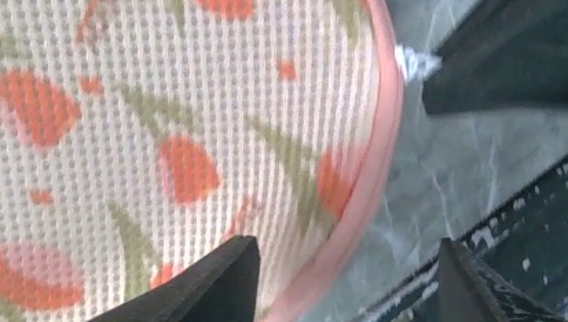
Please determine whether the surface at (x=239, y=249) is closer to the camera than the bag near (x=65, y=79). Yep.
